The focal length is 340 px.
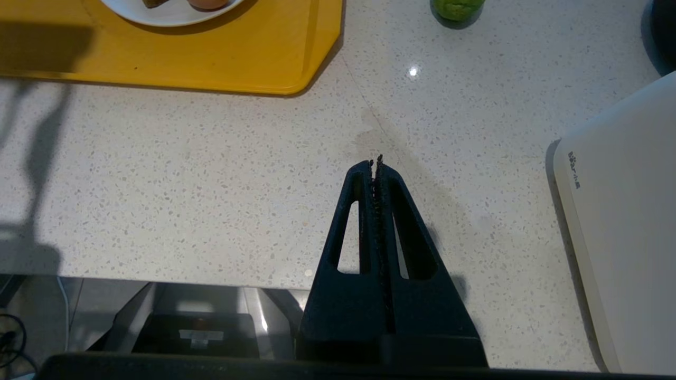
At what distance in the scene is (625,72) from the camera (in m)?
0.39

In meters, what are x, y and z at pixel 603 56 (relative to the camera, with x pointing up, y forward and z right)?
(0.156, 0.391, 0.307)

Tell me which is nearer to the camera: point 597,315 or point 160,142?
point 597,315

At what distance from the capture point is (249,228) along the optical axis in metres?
0.32

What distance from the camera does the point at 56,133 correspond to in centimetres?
33.5

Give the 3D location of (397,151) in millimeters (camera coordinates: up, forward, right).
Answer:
(40, 348, 59)

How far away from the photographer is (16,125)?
1.098ft

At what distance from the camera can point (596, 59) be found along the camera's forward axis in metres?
0.39

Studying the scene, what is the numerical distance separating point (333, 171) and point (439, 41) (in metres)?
0.20

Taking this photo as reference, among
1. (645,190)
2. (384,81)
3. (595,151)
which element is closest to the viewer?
(645,190)

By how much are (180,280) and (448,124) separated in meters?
0.30

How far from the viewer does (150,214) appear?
314 millimetres

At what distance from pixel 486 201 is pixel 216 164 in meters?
0.27

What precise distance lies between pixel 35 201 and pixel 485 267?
428 mm

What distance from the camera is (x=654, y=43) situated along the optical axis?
0.40 m

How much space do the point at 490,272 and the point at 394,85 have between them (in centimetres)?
21.3

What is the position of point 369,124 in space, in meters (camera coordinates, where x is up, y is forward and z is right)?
(0.068, 0.354, 0.030)

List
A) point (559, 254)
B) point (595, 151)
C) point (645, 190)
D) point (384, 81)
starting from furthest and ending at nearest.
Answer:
point (384, 81) > point (559, 254) > point (595, 151) > point (645, 190)

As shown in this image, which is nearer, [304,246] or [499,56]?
[304,246]

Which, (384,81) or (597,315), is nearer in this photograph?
(597,315)

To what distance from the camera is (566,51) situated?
391mm

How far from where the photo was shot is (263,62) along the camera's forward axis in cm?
36.5

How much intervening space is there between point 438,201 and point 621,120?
15.4 cm
